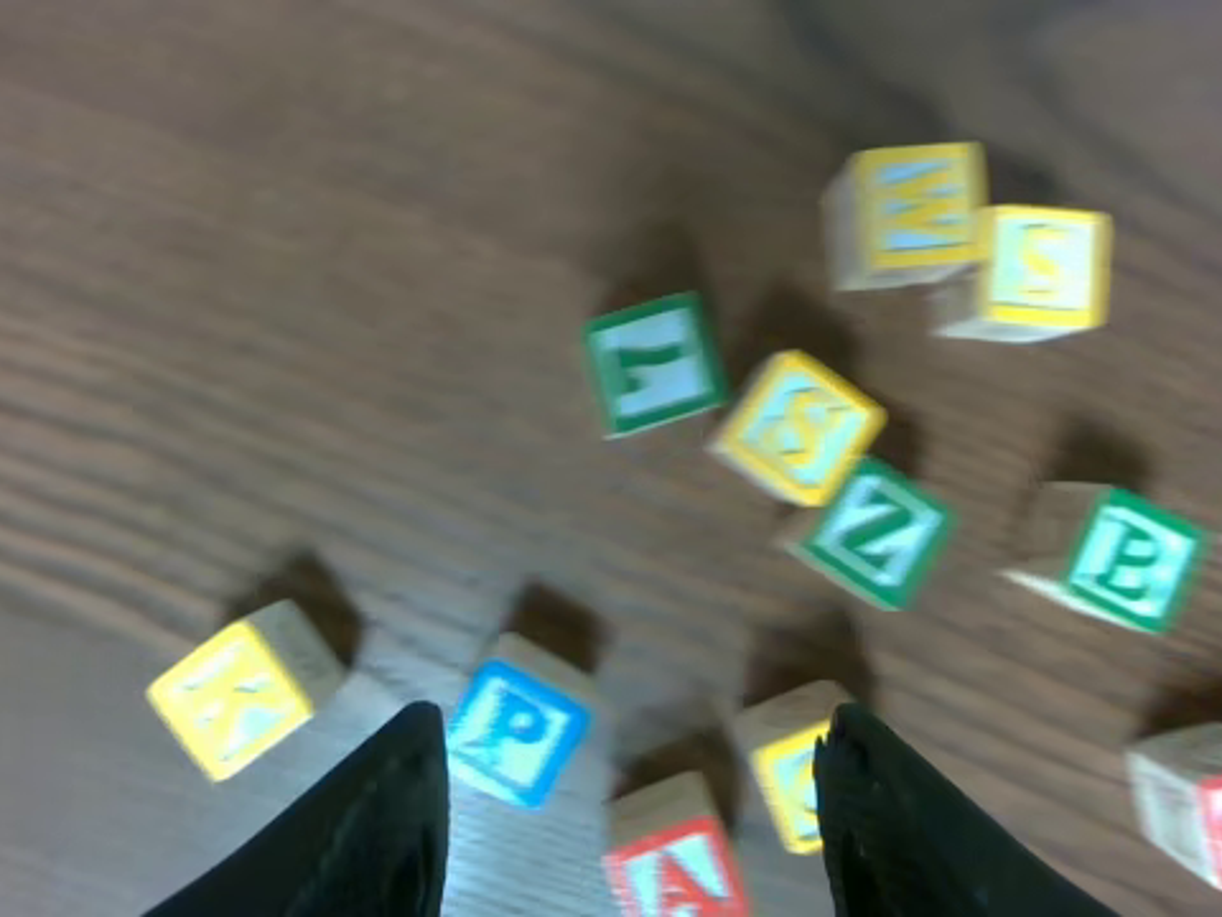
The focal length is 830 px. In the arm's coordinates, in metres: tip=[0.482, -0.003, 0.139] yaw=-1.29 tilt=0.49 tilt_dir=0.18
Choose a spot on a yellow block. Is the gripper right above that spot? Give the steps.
Yellow block: pixel (917, 182)
Spot straight below the gripper: (597, 592)
Error right in the image: about 0.080 m
Error up in the image: about 0.108 m
Image right, in the arm's axes = (cos(yaw), sin(yaw)) = (cos(-1.29), sin(-1.29)) = (0.277, -0.961)
Image up, in the arm's axes = (-sin(yaw), cos(yaw)) = (0.961, 0.277)
Move = error right * image right + error up * image up = 0.080 * (0.277, -0.961) + 0.108 * (0.961, 0.277) = (0.126, -0.047) m
Goal = tip + move = (0.482, -0.003) + (0.126, -0.047) = (0.608, -0.050) m
Distance to move = sqrt(0.126^2 + (-0.047)^2) = 0.134 m
Lined up (within 0.02 m)? 0.134 >= 0.02, so no
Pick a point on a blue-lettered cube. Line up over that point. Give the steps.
Blue-lettered cube: pixel (523, 717)
Spot straight below the gripper: (597, 592)
Error right in the image: about -0.018 m
Error up in the image: about -0.027 m
Image right, in the arm's axes = (cos(yaw), sin(yaw)) = (cos(-1.29), sin(-1.29)) = (0.277, -0.961)
Image up, in the arm's axes = (-sin(yaw), cos(yaw)) = (0.961, 0.277)
Move = error right * image right + error up * image up = -0.018 * (0.277, -0.961) + (-0.027) * (0.961, 0.277) = (-0.031, 0.010) m
Goal = tip + move = (0.482, -0.003) + (-0.031, 0.010) = (0.451, 0.007) m
Distance to move = sqrt((-0.031)^2 + 0.010^2) = 0.033 m
Lined up before moving (within 0.02 m)? 0.033 >= 0.02, so no
